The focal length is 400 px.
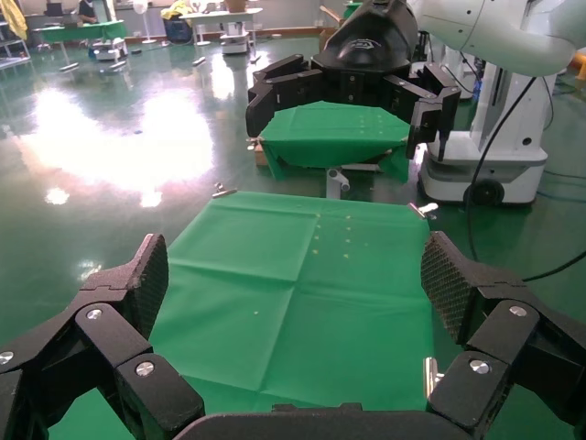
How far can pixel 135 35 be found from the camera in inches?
234.56

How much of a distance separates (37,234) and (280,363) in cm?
196.5

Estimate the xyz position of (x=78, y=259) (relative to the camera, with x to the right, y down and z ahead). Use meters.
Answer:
(-1.064, 0.198, 1.902)

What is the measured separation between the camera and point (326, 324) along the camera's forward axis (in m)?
0.744

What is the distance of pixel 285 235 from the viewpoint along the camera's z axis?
3.193 feet

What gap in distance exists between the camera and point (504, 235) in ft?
6.104

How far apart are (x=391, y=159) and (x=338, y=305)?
93.6 cm

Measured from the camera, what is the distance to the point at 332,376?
2.130ft

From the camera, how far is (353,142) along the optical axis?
5.082 feet

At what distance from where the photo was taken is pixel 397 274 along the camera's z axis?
0.869 m

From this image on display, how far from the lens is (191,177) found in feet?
8.614

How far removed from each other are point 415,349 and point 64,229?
203.8 cm

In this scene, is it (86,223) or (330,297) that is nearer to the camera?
(330,297)

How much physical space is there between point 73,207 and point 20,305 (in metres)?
0.801

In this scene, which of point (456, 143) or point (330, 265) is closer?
point (330, 265)

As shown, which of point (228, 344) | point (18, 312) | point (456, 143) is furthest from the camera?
point (456, 143)

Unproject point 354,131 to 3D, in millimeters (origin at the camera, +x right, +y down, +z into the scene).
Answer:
(243, -352, 1611)

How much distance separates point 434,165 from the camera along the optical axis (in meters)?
2.288

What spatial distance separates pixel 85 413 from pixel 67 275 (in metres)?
1.463

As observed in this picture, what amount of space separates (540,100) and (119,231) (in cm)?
211.5

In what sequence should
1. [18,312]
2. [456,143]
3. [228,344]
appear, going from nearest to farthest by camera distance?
[228,344] < [18,312] < [456,143]

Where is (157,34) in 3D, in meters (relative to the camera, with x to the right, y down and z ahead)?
(-2.085, -2.840, 5.984)

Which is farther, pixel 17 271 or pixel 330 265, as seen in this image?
pixel 17 271
